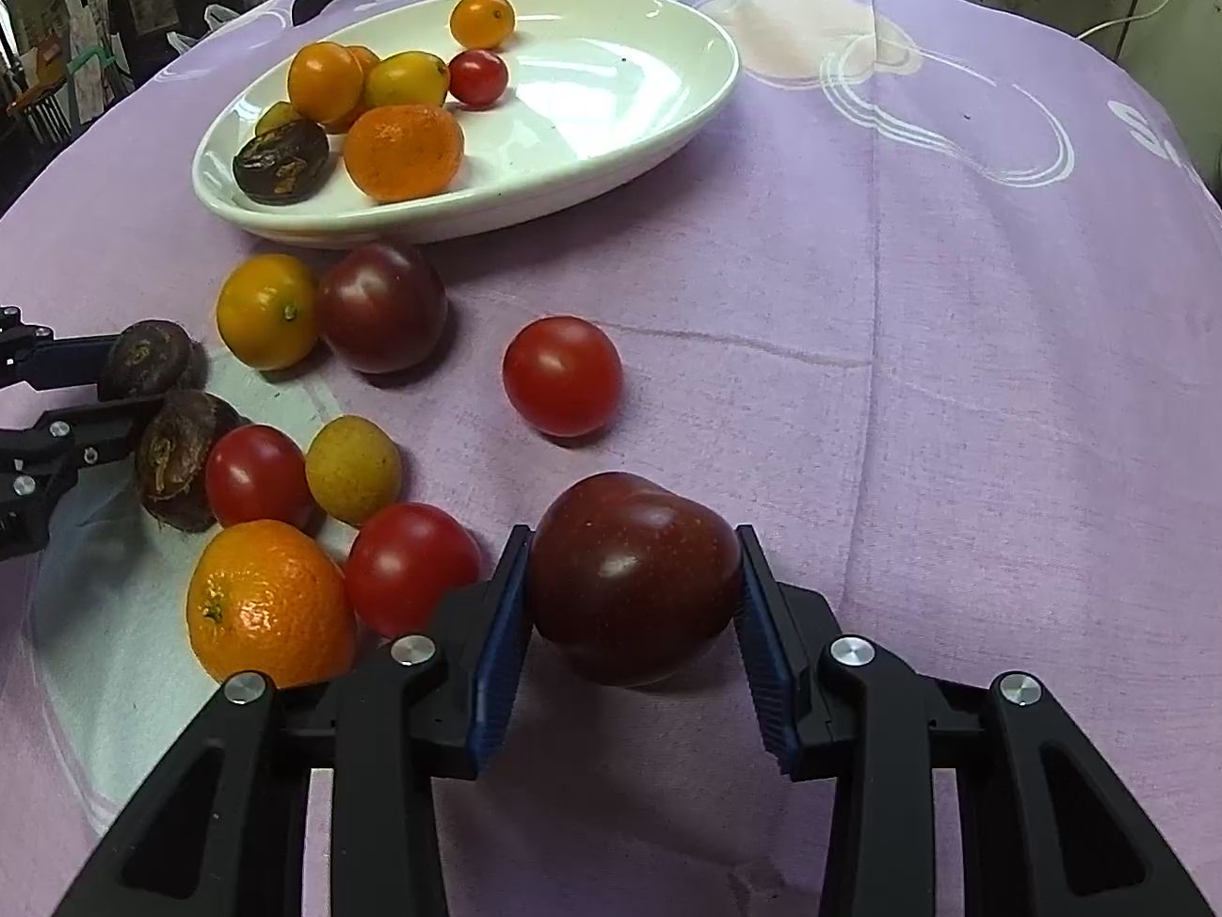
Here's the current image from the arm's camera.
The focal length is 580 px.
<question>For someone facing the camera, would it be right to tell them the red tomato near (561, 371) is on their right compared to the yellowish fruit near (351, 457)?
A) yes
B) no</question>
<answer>B</answer>
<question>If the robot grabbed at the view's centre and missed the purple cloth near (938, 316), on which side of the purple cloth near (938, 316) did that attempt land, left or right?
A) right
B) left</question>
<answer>B</answer>
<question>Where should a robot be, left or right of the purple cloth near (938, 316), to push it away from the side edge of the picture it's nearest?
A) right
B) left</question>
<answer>A</answer>
